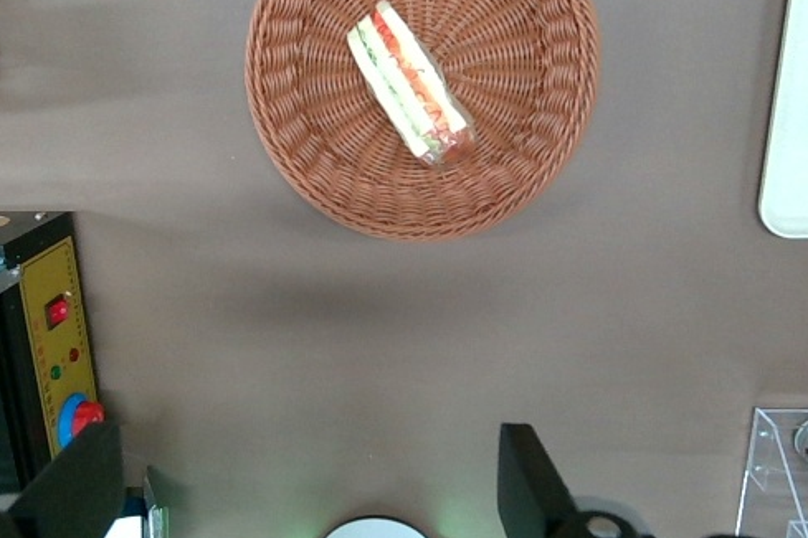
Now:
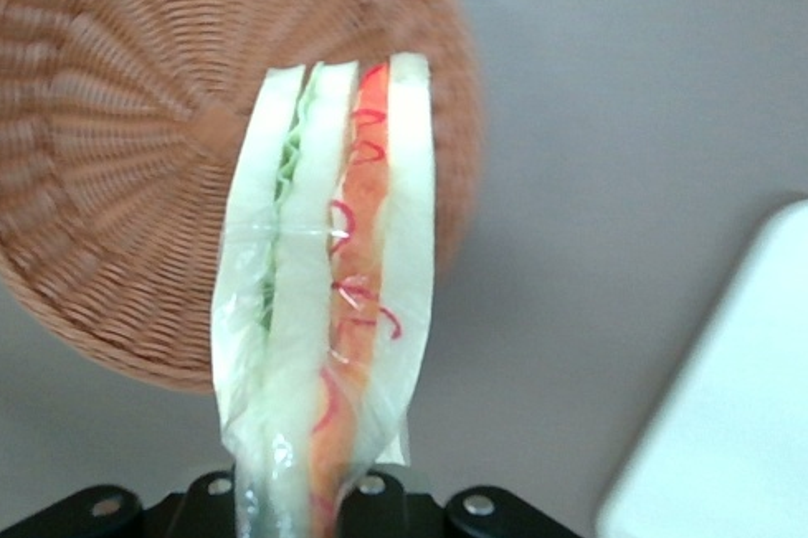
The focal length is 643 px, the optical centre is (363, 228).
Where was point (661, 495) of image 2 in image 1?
[795, 180]
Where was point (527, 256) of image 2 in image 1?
[642, 62]
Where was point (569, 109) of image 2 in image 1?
out of view
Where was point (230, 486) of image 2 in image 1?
on the gripper
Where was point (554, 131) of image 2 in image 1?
out of view
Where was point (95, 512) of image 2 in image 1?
on the gripper
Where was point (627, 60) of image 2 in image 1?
out of view
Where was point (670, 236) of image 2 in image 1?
[731, 7]
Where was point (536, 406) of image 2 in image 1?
[686, 157]
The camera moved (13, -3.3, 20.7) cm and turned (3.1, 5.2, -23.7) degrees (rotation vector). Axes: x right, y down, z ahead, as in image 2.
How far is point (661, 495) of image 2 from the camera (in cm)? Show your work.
Match in image 1: (795, 180)
Lens distortion: small
Without the rotation = (795, 180) rotated by (-3.1, -5.2, 23.7) degrees = (695, 373)
Parallax in y = 373 - 495 = -122 px
Pixels from centre = 373 - 228 = 145 px
Depth = (focal length * move down - pixels from centre * move ahead) / parallax = (643 * (-3.3) - 145 * 20.7) / (-122) = (-2121.9 - 3001.5) / (-122) = -5123.4 / (-122) = 42.0 cm
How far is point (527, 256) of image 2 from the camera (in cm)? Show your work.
Match in image 1: (642, 62)
Lens distortion: small
Without the rotation = (642, 62) rotated by (-3.1, -5.2, 23.7) degrees = (609, 211)
Parallax in x = 609 - 527 = 82 px
Pixels from centre = 609 - 363 = 246 px
Depth = (focal length * move right - pixels from centre * move ahead) / parallax = (643 * 13 - 246 * 20.7) / 82 = (8359 - 5092.2) / 82 = 3266.8 / 82 = 39.8 cm
